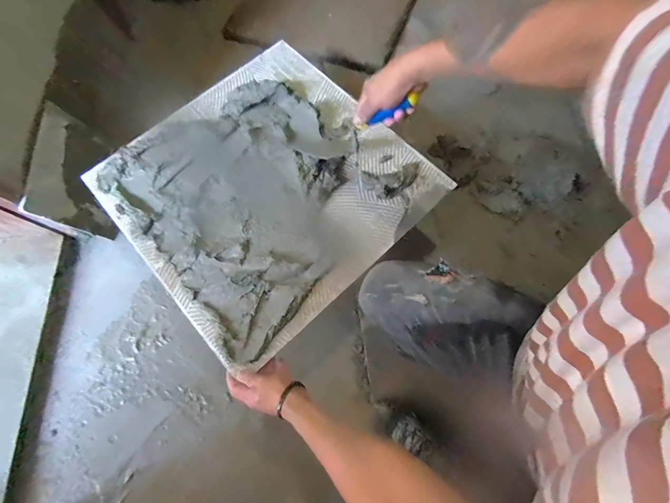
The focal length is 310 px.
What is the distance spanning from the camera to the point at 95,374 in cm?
78.3

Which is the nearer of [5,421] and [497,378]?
[497,378]

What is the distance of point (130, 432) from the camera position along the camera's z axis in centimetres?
72.8

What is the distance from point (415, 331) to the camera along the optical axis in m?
0.50

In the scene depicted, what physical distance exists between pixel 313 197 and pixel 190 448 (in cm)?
64.8

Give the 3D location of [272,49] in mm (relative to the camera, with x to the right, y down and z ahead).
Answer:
(-164, -526, 805)

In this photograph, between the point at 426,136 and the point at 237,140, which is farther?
the point at 426,136

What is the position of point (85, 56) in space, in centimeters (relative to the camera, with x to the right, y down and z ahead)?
(-74.6, -58.2, 92.2)

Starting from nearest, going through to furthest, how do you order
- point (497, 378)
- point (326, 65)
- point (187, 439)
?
point (497, 378) → point (187, 439) → point (326, 65)

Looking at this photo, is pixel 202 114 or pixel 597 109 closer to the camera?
pixel 597 109

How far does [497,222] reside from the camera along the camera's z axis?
85.9cm

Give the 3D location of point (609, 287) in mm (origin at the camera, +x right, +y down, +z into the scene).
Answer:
(230, 30, 258)

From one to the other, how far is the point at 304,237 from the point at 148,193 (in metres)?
0.35

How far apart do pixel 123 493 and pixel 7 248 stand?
69.5 centimetres

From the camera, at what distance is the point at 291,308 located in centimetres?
58.7

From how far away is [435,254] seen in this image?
861mm

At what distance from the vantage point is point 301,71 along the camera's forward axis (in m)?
0.79

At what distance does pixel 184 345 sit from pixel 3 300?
47.6 cm

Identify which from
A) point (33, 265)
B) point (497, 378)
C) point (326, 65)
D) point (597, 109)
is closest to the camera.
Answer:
point (597, 109)

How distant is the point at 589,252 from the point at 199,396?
1042mm

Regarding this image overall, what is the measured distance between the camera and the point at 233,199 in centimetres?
66.8

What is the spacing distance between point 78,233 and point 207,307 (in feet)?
1.82

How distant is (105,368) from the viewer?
786 mm
